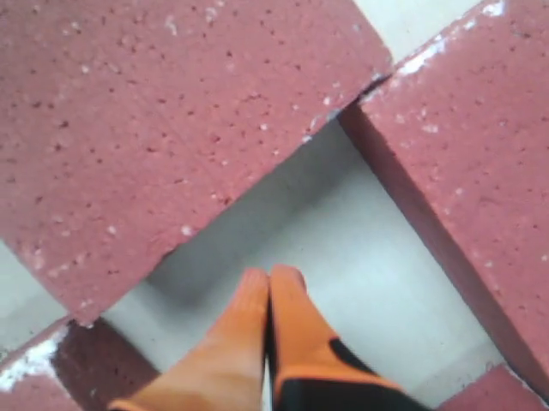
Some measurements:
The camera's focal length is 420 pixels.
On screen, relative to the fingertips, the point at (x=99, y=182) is higher.
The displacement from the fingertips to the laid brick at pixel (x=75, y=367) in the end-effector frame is 64 mm to the left, 31 mm down and 8 mm forward.
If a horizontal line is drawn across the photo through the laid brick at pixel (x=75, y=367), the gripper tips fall above it.
